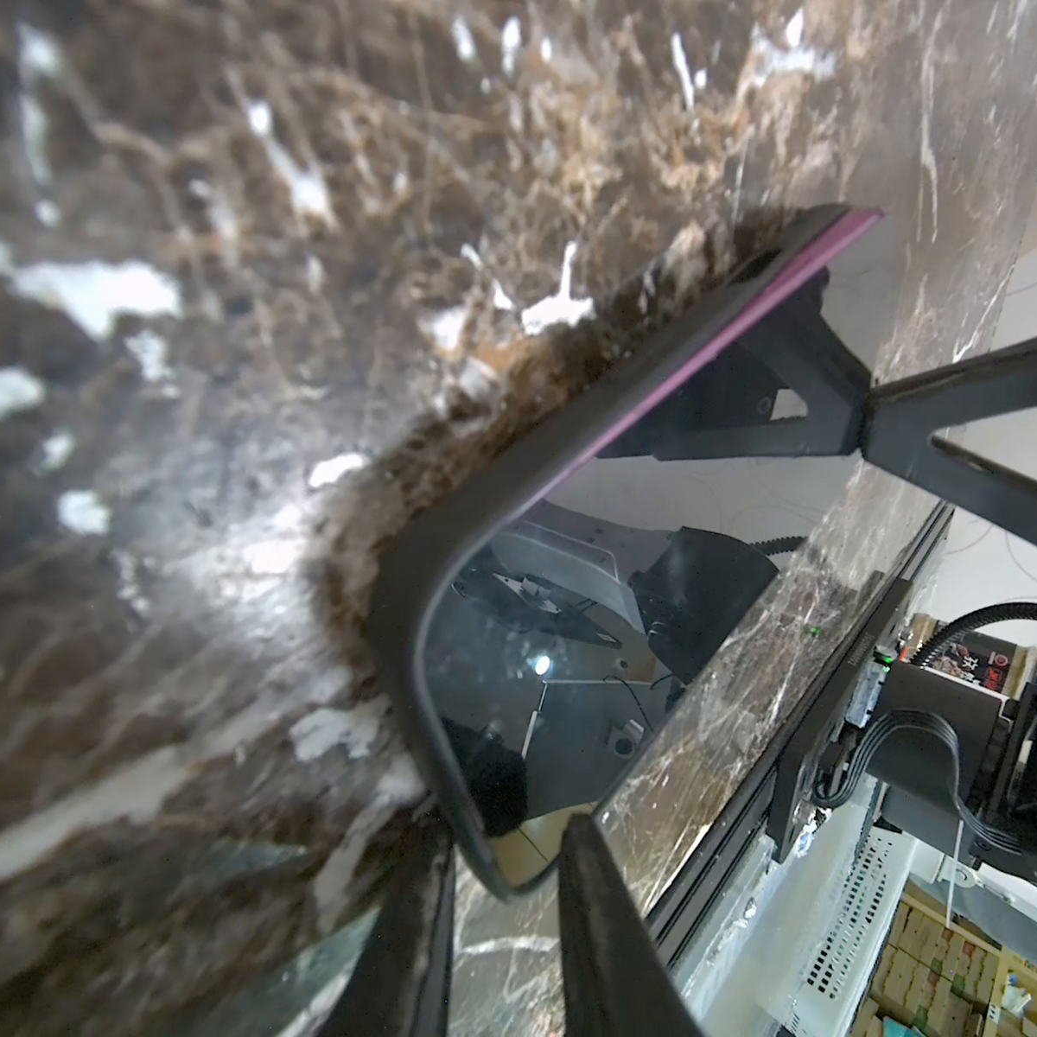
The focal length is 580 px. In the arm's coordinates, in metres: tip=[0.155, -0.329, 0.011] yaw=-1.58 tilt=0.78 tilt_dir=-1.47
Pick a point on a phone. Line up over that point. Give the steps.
Phone: pixel (576, 627)
Spot straight below the gripper: (496, 855)
Gap right in the picture ≈ 0.021 m
Gap up in the picture ≈ 0.030 m
Picture right, in the arm's axes = (cos(yaw), sin(yaw)) = (cos(-1.58), sin(-1.58)) = (-0.009, -1.000)
Picture up, in the arm's axes = (-sin(yaw), cos(yaw)) = (1.000, -0.009)
Move = gap right × picture right + gap up × picture up = 0.021 × (-0.009, -1.000) + 0.030 × (1.000, -0.009) = (0.030, -0.021) m
New position = tip + move = (0.155, -0.329) + (0.030, -0.021) = (0.185, -0.350) m
Length of the move = √(0.030² + (-0.021)²) = 0.037 m
Lined up before moving (within 0.02 m)? 0.037 ≥ 0.02, so no
